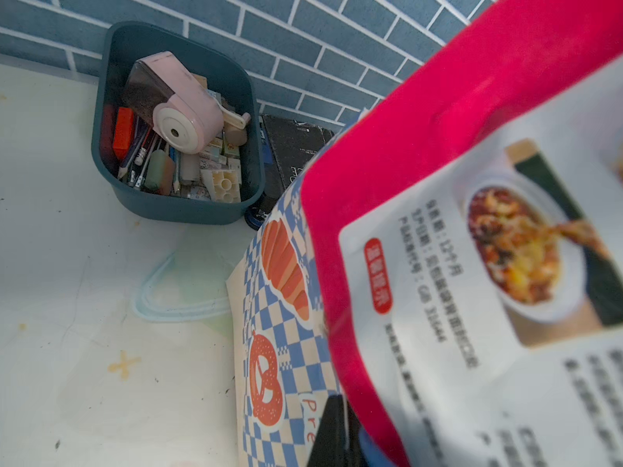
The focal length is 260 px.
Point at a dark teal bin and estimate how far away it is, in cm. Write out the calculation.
Pixel: (136, 39)
Opposite edges: (171, 221), (191, 40)
Size in the image = √((191 − 171)² + (221 − 40)²) = 182 px
Actual size ≈ 23.8 cm
Distance = focal length × actual size / size in the image = 260 × 23.8 / 182 = 34.0 cm
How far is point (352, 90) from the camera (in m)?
0.499
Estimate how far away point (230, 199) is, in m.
0.331
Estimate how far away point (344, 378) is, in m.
0.080
